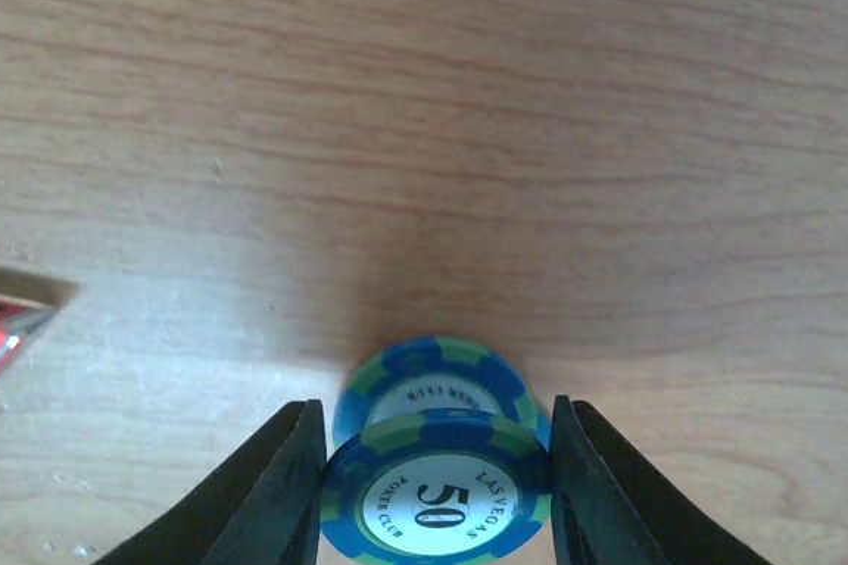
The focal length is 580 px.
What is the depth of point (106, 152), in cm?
10.0
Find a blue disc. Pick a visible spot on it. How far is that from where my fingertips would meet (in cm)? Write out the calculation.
Where the fingertips would meet: at (435, 431), depth ≈ 9.5 cm
Blue disc: at (430, 371), depth ≈ 10.9 cm
Forward = object depth − fingertip depth = 10.9 − 9.5 = 1.4 cm
Right of the fingertips ≈ -0.1 cm
Down from the fingertips ≈ -0.7 cm
Distance = √(forward² + right² + down²) = √(1.4² + (-0.1)² + (-0.7)²) = 1.6 cm
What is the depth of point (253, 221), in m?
0.105
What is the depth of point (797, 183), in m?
0.108
